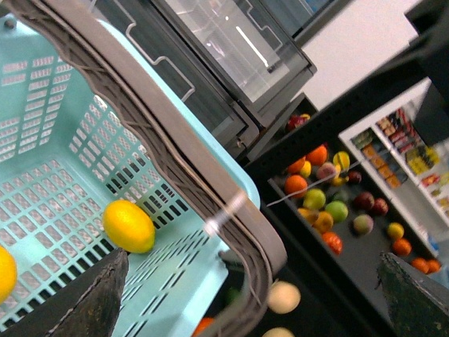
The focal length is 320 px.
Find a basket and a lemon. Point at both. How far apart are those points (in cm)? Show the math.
Basket: at (42, 135), depth: about 40.9 cm
Lemon: at (129, 226), depth: about 41.2 cm
Gap across the image: about 16.3 cm
Depth gap = 41.2 - 40.9 = 0.3 cm
Total distance = sqrt(gap across the image^2 + depth gap^2) = sqrt(16.3^2 + 0.3^2) = 16.3 cm
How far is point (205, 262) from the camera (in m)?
0.284
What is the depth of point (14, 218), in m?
0.378
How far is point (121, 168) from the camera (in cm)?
42.5
